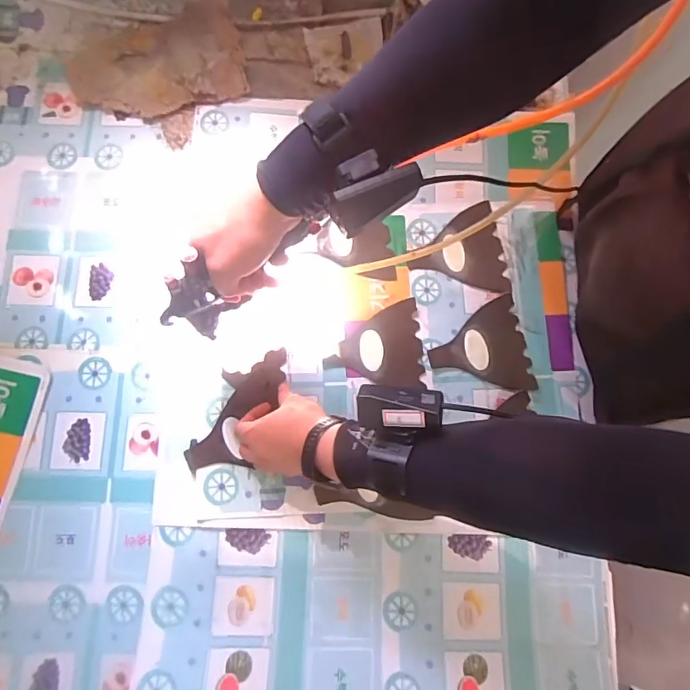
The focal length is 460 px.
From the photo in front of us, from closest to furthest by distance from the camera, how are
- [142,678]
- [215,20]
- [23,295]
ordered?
[142,678], [23,295], [215,20]

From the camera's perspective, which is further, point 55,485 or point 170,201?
point 170,201

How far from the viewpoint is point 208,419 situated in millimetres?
546

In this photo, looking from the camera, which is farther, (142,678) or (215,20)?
(215,20)

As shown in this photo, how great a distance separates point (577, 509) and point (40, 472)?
558 mm

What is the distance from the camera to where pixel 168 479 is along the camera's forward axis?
533 millimetres

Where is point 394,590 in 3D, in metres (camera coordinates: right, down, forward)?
(0.057, 0.285, 0.536)

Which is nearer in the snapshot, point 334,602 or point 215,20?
point 334,602

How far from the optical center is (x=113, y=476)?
0.538m

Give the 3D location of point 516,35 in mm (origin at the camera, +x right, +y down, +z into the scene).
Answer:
(112, -202, 301)

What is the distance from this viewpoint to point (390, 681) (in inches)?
20.15

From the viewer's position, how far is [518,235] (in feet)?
1.989

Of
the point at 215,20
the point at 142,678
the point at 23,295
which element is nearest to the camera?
the point at 142,678

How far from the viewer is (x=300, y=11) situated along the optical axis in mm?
652

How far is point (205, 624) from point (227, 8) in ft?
2.602

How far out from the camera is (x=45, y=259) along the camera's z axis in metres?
0.588

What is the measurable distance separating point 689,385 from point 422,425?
0.314m

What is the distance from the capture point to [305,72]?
65.2cm

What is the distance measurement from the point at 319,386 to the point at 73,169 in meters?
0.438

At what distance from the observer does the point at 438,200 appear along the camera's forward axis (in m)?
0.632

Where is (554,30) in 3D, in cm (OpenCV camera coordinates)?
(13.5, -20.3, 29.8)

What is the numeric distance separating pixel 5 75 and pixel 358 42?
48.4 centimetres

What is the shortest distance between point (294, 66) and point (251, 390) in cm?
45.9
